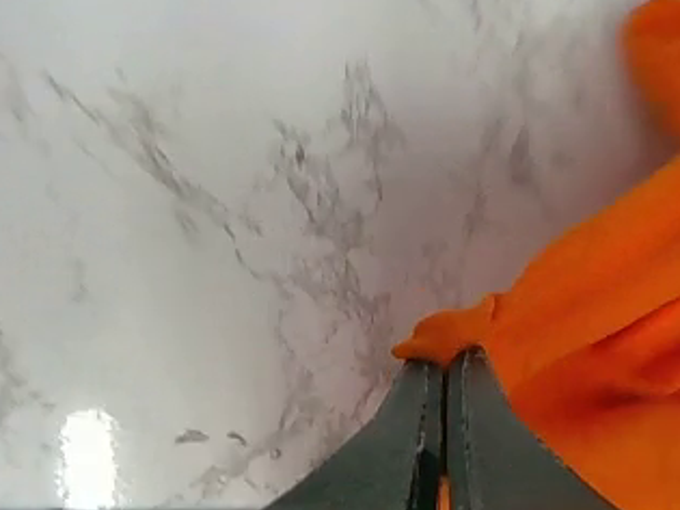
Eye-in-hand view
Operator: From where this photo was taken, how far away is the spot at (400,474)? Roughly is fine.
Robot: Approx. 4 in.
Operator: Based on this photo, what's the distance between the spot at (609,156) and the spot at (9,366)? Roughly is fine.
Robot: Approx. 12 in.
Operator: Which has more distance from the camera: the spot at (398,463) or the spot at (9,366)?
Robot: The spot at (9,366).
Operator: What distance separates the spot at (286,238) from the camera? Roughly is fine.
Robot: Approx. 16 in.
